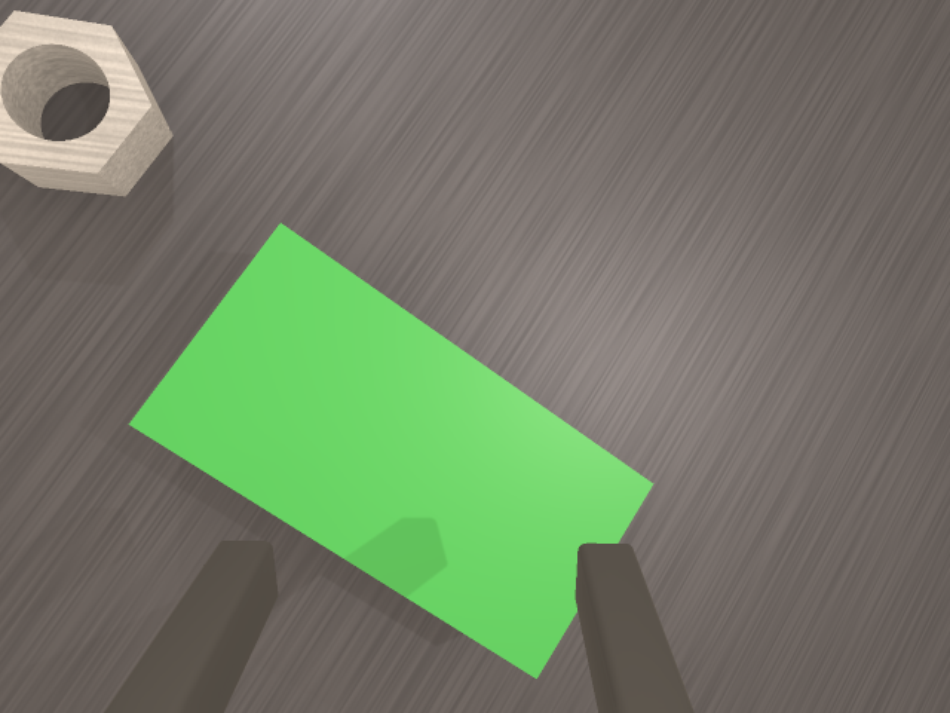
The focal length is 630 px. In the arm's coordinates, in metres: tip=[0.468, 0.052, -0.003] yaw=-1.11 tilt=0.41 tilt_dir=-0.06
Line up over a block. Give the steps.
Block: pixel (394, 449)
Spot straight below the gripper: (404, 519)
Offset right in the image ≈ -0.003 m
Offset up in the image ≈ 0.016 m
Image right, in the arm's axes = (cos(yaw), sin(yaw)) = (cos(-1.11), sin(-1.11)) = (0.445, -0.896)
Image up, in the arm's axes = (-sin(yaw), cos(yaw)) = (0.896, 0.445)
Move = offset right * image right + offset up * image up = -0.003 * (0.445, -0.896) + 0.016 * (0.896, 0.445) = (0.013, 0.010) m
New position = tip + move = (0.468, 0.052) + (0.013, 0.010) = (0.481, 0.062) m
Length of the move = sqrt(0.013^2 + 0.010^2) = 0.016 m
Lined up already (within 0.02 m)? 0.016 < 0.02, so yes
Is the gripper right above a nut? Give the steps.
Nut: pixel (57, 66)
Spot straight below the gripper: (404, 519)
Offset right in the image ≈ -0.091 m
Offset up in the image ≈ 0.116 m
Image right, in the arm's axes = (cos(yaw), sin(yaw)) = (cos(-1.11), sin(-1.11)) = (0.445, -0.896)
Image up, in the arm's axes = (-sin(yaw), cos(yaw)) = (0.896, 0.445)
Move = offset right * image right + offset up * image up = -0.091 * (0.445, -0.896) + 0.116 * (0.896, 0.445) = (0.063, 0.133) m
New position = tip + move = (0.468, 0.052) + (0.063, 0.133) = (0.531, 0.185) m
Length of the move = sqrt(0.063^2 + 0.133^2) = 0.147 m
Lined up (within 0.02 m)? 0.147 >= 0.02, so no
